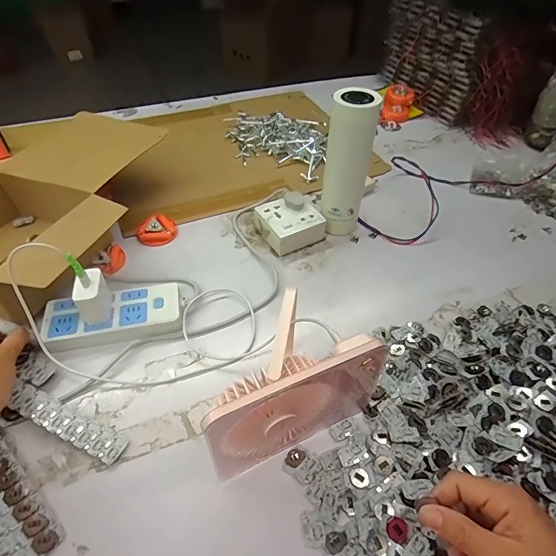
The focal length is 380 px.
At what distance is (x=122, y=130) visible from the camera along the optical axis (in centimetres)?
67.2

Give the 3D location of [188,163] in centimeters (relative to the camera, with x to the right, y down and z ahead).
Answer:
(-18.3, -23.3, 77.9)

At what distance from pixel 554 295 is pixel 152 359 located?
0.568m

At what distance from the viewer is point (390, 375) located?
17.64 inches

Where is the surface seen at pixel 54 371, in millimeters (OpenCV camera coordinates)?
(-266, 111, 454)

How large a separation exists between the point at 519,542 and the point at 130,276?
0.532m

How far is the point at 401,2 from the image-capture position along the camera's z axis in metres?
0.963

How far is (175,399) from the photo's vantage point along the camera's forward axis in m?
0.439

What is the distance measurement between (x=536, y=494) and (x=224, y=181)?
0.676 m

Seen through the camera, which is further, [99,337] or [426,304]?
[426,304]

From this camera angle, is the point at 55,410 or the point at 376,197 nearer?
the point at 55,410

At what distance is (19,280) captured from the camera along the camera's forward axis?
428 millimetres

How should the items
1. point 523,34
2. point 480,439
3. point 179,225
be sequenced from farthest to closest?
point 523,34 > point 179,225 > point 480,439

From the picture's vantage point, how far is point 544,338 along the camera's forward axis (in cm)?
47.5

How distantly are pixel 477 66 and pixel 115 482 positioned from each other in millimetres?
1018

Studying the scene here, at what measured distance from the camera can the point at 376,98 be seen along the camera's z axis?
1.641 ft

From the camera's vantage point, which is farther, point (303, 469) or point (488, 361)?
point (488, 361)

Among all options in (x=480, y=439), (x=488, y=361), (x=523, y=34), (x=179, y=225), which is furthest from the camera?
(x=523, y=34)

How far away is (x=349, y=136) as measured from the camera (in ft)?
1.721

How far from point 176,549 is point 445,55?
1.062m

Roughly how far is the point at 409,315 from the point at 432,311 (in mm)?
34

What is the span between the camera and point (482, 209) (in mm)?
669

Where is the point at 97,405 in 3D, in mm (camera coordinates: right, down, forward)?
(-205, 145, 432)
